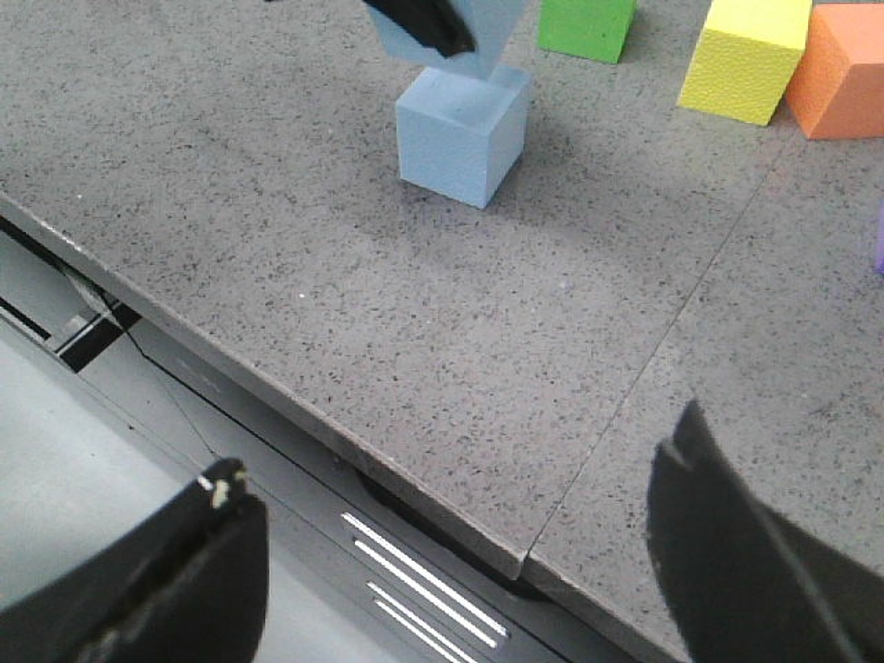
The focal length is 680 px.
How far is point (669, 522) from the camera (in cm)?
10.5
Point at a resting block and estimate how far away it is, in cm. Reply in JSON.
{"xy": [459, 123], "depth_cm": 37.3}
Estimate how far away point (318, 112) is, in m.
0.47
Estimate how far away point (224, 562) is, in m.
0.10
